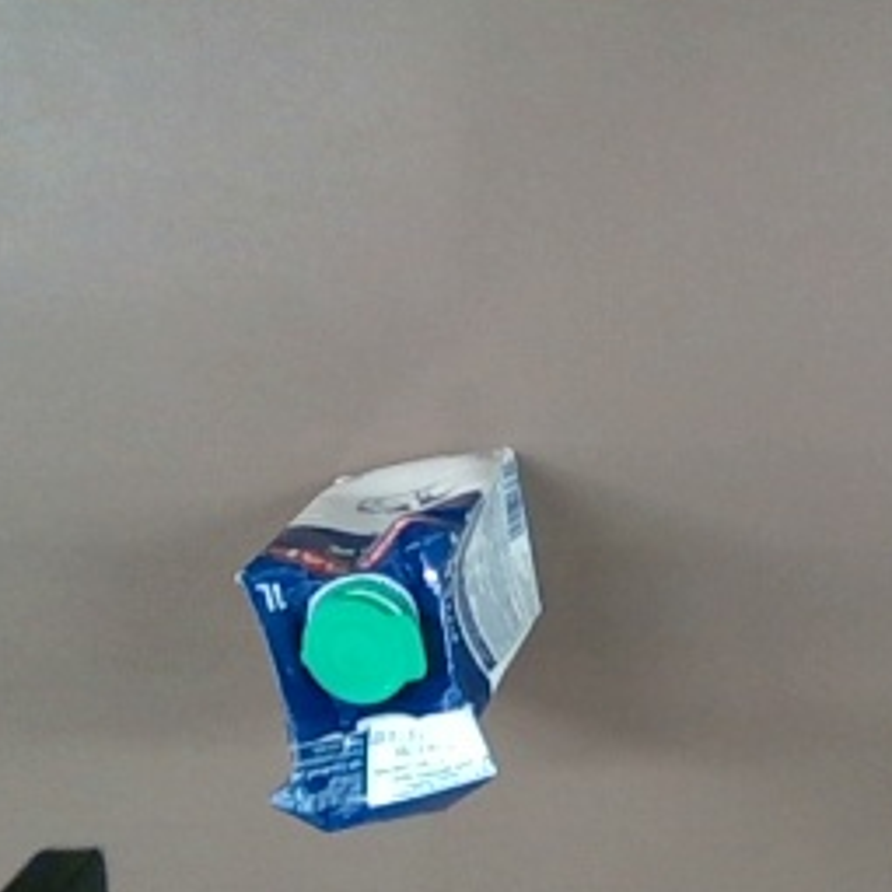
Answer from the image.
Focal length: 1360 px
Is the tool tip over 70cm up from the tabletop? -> no
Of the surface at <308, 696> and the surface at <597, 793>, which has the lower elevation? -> surface at <597, 793>
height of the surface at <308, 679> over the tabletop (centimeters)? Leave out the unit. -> 20.0
